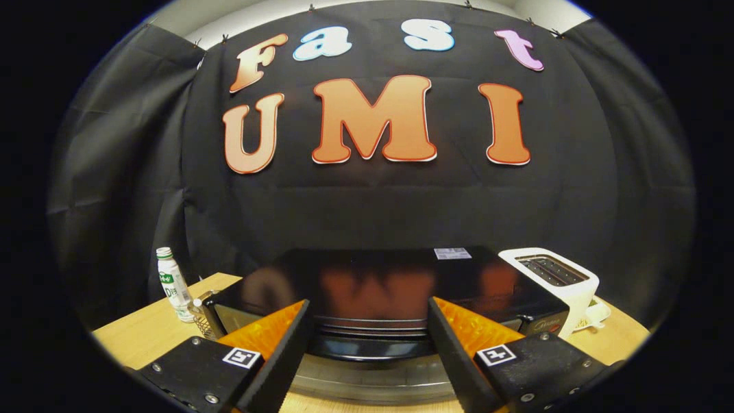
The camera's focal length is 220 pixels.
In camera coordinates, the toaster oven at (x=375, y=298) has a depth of 6.6 inches.
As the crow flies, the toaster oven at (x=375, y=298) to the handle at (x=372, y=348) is 2.2 inches.
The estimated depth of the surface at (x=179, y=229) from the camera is 26.4 inches.
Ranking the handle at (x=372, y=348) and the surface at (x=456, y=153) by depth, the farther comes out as the surface at (x=456, y=153).
